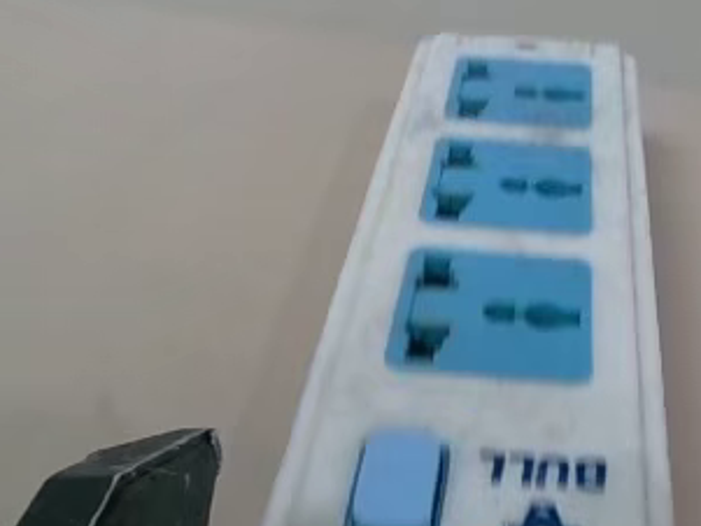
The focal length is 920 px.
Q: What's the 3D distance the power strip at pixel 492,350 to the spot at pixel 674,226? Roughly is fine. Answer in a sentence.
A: It's about 10 cm.
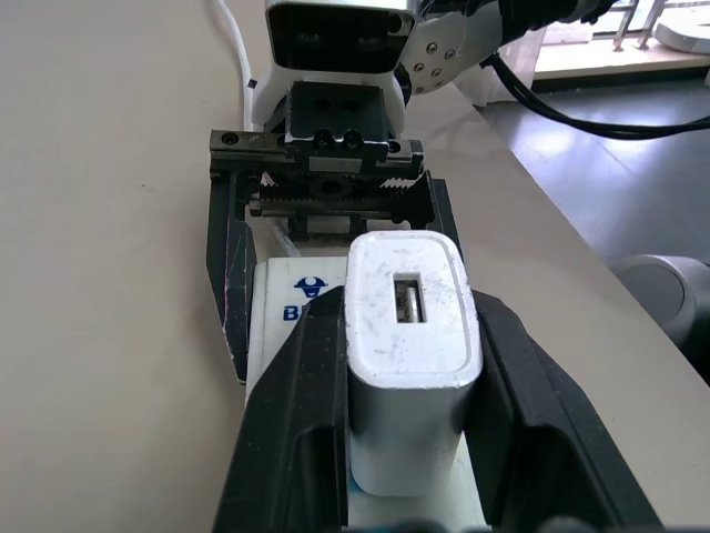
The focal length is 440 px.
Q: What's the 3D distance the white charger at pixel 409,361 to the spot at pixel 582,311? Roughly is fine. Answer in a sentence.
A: It's about 15 cm.
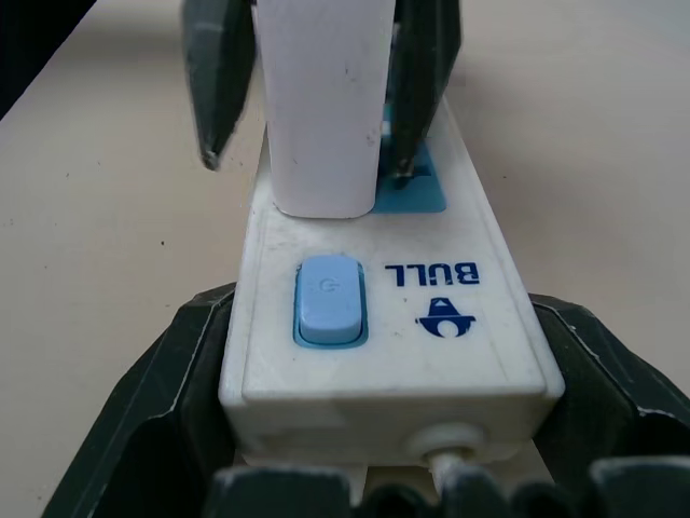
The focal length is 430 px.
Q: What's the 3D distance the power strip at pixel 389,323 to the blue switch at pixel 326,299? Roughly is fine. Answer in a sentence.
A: It's about 1 cm.
